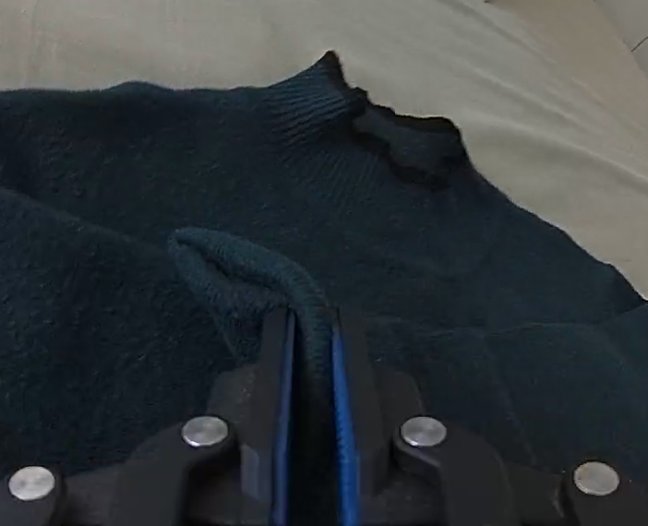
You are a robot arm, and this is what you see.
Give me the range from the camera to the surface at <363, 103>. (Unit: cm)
The distance from the camera to the surface at <363, 103> is 24.3 cm.
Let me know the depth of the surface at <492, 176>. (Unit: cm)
From where the picture was taken, the surface at <492, 176> is about 35.7 cm away.
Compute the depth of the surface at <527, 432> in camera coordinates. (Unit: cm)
The z-distance from the camera to the surface at <527, 432> is 23.5 cm.
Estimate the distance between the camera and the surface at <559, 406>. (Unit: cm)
The distance from the camera to the surface at <559, 406> is 25.6 cm.
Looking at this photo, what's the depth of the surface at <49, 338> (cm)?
The distance from the camera to the surface at <49, 338> is 13.6 cm.
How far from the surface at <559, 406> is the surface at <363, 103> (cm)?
A straight line from the surface at <363, 103> to the surface at <559, 406> would be 17.3 cm long.
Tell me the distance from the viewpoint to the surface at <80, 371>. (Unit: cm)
The z-distance from the camera to the surface at <80, 371> is 13.9 cm.
